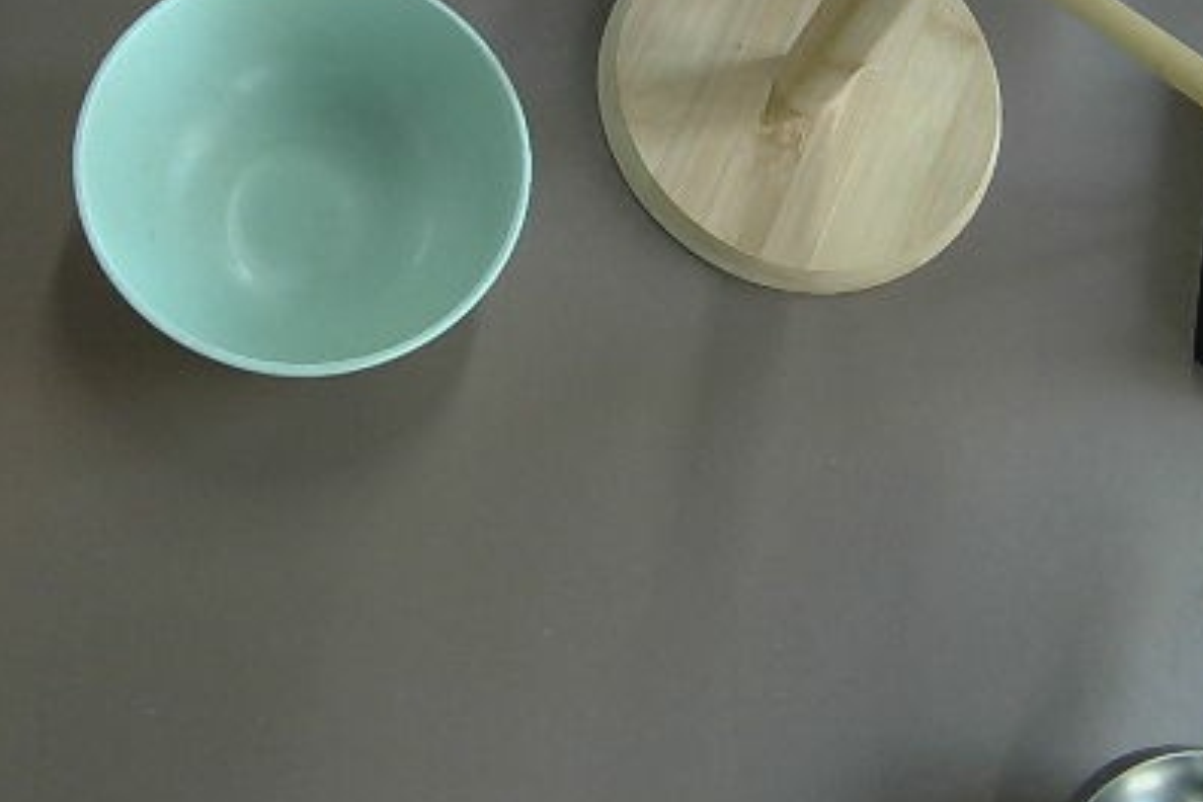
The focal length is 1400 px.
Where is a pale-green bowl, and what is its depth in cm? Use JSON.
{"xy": [302, 141], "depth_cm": 46.8}
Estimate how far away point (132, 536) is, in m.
0.432
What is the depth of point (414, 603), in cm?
43.9
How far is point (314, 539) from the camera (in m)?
0.440
